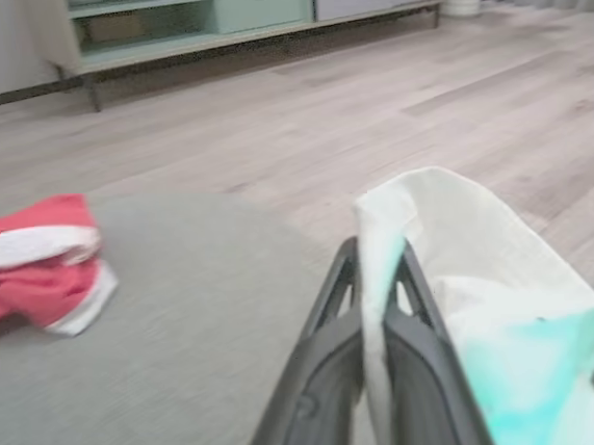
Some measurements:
Query: depth from camera for the spot at pixel <439, 147>
Measure in feet.
Result: I'd estimate 4.8 ft.
Query: how far away is the spot at pixel <512, 103> from the camera in this shot
Measure in feet.
Result: 5.7 ft or so.
Query: How far do you reckon the spot at pixel <439, 147> is from the spot at pixel <512, 103>, in feet?
Result: Best guess: 1.6 ft.
Query: Tell me how far into the scene the spot at pixel <428, 2> sits, measured from the camera. Measure in feet.
Result: The camera is 8.8 ft from the spot at pixel <428, 2>.
Query: What's the camera's distance to the spot at pixel <560, 105>, in feet?
Result: About 5.6 ft.
Query: What distance is the spot at pixel <0, 187> from the camera at, in feet?
Result: Depth: 4.7 ft.
Query: Please compute the straight-line distance between the spot at pixel <428, 2> and the spot at pixel <221, 36>. Measure in feet.
Result: About 4.2 ft.
